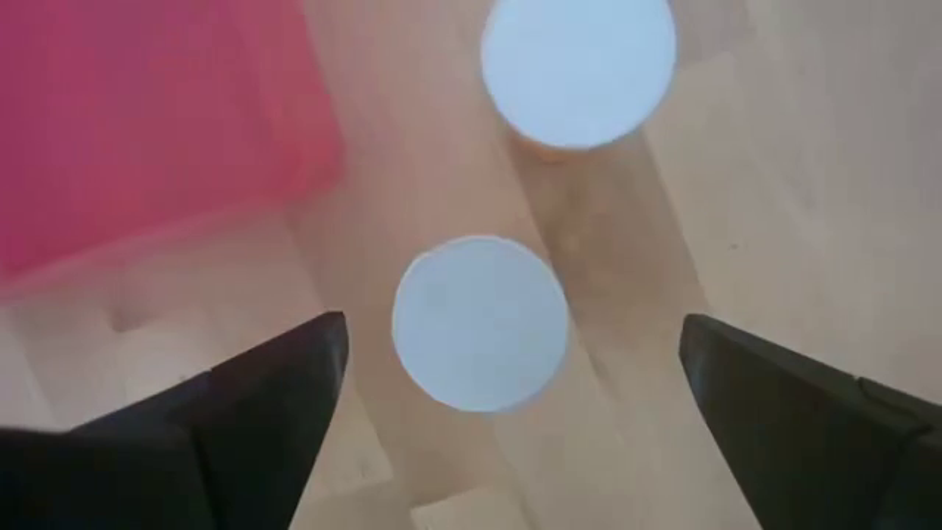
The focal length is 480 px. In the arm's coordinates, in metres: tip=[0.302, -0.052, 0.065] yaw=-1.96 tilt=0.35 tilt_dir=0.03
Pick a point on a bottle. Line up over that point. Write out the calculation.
Bottle: pixel (482, 320)
Spot straight below the gripper: (518, 336)
Offset right in the image ≈ -0.009 m
Offset up in the image ≈ 0.004 m
Image right, in the arm's axes = (cos(yaw), sin(yaw)) = (cos(-1.96), sin(-1.96)) = (-0.379, -0.925)
Image up, in the arm's axes = (-sin(yaw), cos(yaw)) = (0.925, -0.379)
Move = offset right × image right + offset up × image up = -0.009 × (-0.379, -0.925) + 0.004 × (0.925, -0.379) = (0.007, 0.007) m
Target = tip + move = (0.302, -0.052) + (0.007, 0.007) = (0.309, -0.045) m
Distance to move = √(0.007² + 0.007²) = 0.010 m
Already lined up (within 0.02 m)? 0.010 < 0.02, so yes
